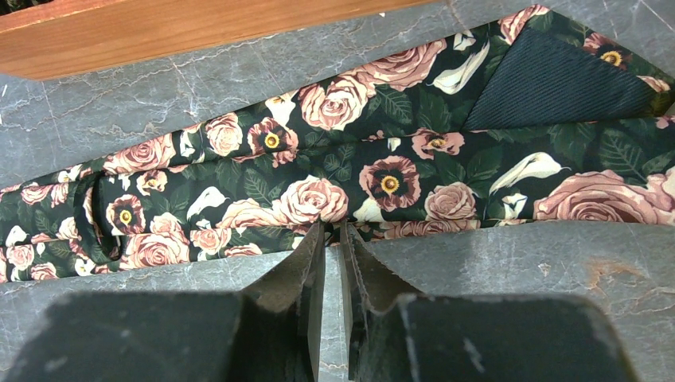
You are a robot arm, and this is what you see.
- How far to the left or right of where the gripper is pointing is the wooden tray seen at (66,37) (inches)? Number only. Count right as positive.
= -4.6
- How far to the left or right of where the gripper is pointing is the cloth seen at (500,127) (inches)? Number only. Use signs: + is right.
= 2.5
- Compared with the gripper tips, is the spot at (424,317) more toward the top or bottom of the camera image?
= bottom
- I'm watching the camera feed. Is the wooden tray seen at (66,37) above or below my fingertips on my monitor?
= above
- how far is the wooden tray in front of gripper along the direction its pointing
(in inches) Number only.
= 2.5
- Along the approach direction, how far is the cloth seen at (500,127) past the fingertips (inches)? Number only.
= 0.7
